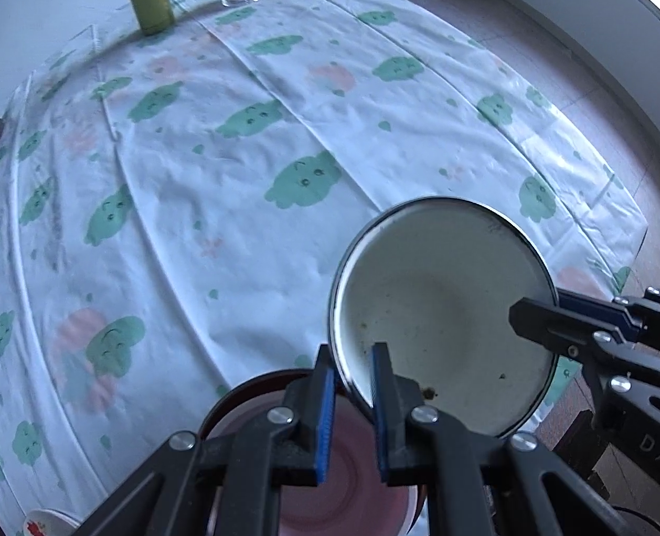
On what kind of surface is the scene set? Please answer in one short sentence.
The scene is set on a table covered with a pale cloth patterned with green cartoon shapes.
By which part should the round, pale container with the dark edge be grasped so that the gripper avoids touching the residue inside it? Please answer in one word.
Rim
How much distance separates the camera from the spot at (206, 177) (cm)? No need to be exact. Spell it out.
Twenty-six centimetres
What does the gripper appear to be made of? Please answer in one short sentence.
The gripper appears to be made of black plastic or metal parts joined with metal screws.
